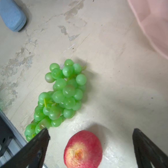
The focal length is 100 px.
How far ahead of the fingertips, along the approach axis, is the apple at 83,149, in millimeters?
Roughly 16 millimeters ahead of the tips.
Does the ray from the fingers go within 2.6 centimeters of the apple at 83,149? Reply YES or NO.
NO
